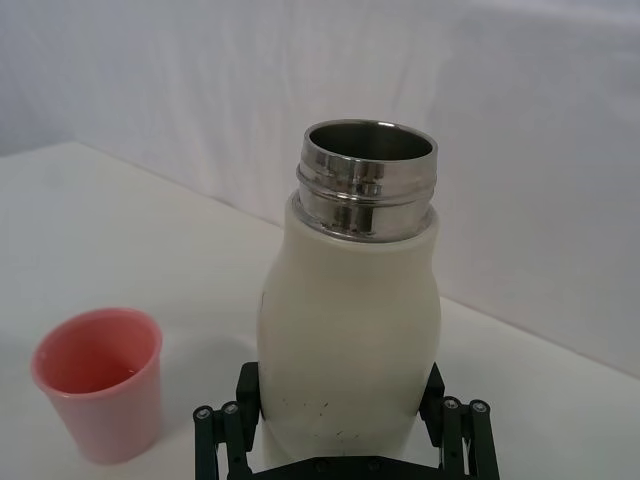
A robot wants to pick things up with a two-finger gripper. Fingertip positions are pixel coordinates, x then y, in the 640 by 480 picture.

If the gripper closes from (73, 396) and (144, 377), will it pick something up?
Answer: No

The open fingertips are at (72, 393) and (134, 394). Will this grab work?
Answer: No

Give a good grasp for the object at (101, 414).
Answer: [[20, 409], [180, 352]]

